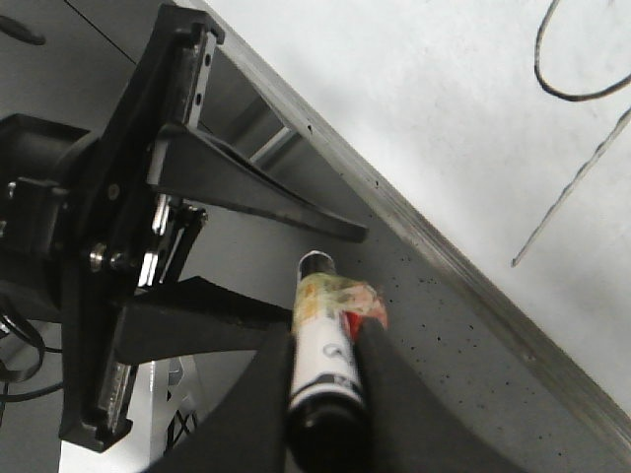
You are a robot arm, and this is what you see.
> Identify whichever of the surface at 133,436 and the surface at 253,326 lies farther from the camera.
The farther one is the surface at 133,436.
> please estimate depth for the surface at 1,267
It's roughly 15.9 centimeters from the lens.
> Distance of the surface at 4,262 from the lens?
The camera is 15.7 centimeters from the surface at 4,262.
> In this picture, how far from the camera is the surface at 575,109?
The camera is 18.4 centimeters from the surface at 575,109.
